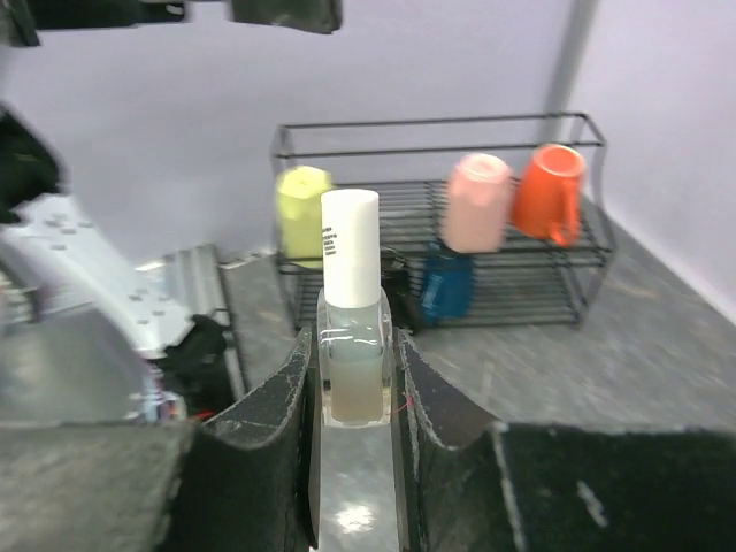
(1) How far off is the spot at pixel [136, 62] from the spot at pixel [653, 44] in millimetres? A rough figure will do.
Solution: 762
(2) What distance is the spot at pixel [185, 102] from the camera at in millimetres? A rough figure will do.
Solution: 649
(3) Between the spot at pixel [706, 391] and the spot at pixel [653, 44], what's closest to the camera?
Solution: spot at pixel [706, 391]
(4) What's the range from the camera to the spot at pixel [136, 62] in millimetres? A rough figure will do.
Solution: 592
